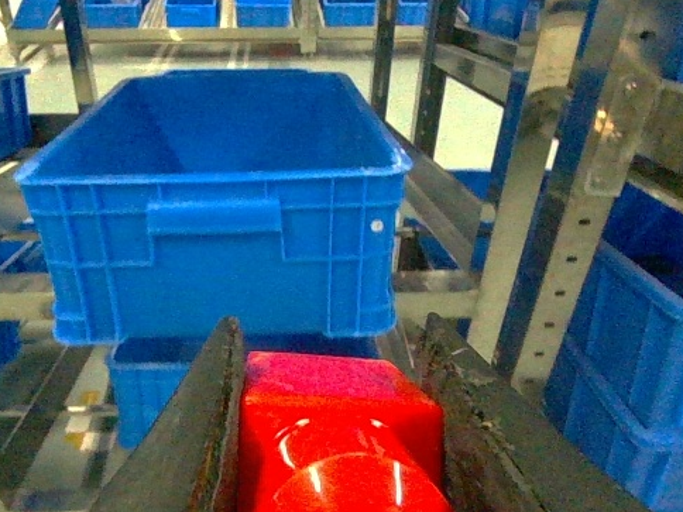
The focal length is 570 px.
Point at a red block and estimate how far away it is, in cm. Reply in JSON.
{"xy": [336, 450], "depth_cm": 7.4}
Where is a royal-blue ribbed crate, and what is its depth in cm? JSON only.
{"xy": [219, 203], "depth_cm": 44.7}
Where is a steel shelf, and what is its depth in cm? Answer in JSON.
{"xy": [528, 147], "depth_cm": 53.2}
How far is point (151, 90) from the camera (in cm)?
80.3
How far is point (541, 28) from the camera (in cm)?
48.0
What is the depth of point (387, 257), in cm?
49.3
